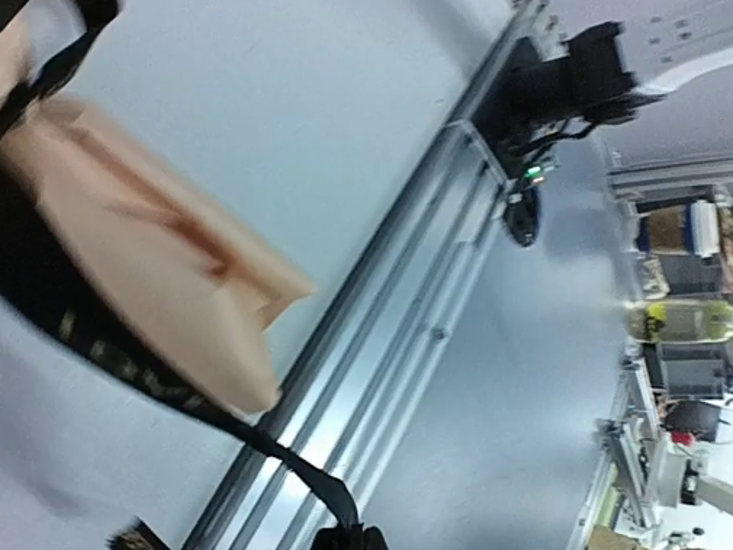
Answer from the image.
Prompt: what depth is the spot at (484, 151) at
Response: 42.1cm

Prompt: What's the camera depth reading for the spot at (501, 450)?
Response: 43.3cm

Prompt: distance from camera to the spot at (244, 389)?
Response: 19.8cm

Prompt: Give me the direct distance from the spot at (484, 151) to the spot at (244, 389).
Response: 31.4cm

Prompt: Is the spot at (648, 338) farther from the camera than the spot at (398, 312)? Return a boolean.
Response: true

Prompt: What is the distance between the spot at (132, 215) and the spot at (398, 312), measured point to point?
Response: 20.6cm

